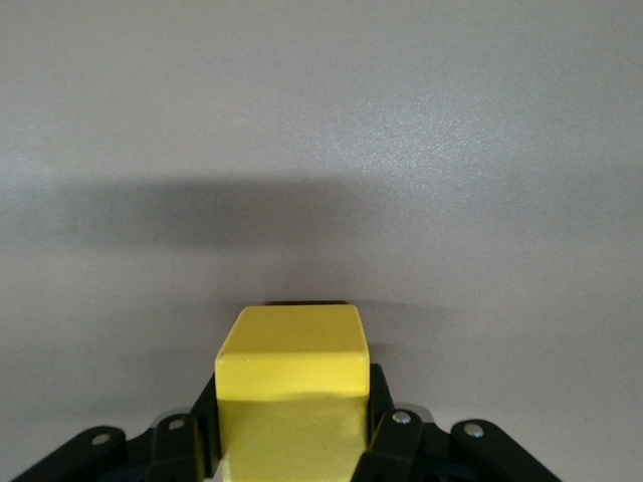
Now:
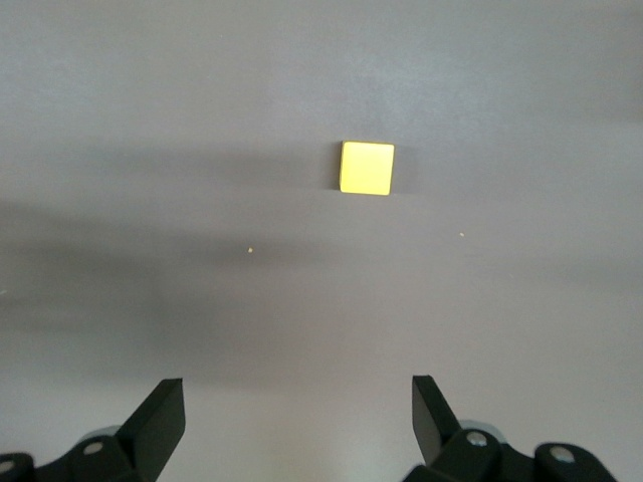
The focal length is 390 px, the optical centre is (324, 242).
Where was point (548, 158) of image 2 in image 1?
out of view
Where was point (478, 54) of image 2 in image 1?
[549, 80]
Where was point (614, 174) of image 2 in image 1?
out of view
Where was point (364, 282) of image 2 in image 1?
out of view
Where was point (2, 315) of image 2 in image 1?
out of view
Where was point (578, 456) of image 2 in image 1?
on the gripper
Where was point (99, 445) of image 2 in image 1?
on the gripper
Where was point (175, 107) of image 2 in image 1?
out of view
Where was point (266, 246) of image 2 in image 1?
out of view
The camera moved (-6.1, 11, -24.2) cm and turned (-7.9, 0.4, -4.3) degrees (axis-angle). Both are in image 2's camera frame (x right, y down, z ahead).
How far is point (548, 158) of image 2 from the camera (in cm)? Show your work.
Match in image 1: out of view, so can't triangulate
Depth by eye ~ 41.3 cm
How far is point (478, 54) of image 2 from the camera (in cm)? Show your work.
Match in image 1: (549, 80)
Lens distortion: small
Corrected for the turn = (549, 80) rotated by (7.9, -0.4, 4.3) degrees = (575, 33)
Disparity in x = 575 - 478 = 97 px
Pixels from centre = 575 - 324 = 251 px
Depth = (focal length * move right - pixels from centre * move ahead) / disparity = (390 * (-6.1) - 251 * (-24.2)) / 97 = (-2379 - (-6074.2)) / 97 = 3695.2 / 97 = 38.1 cm
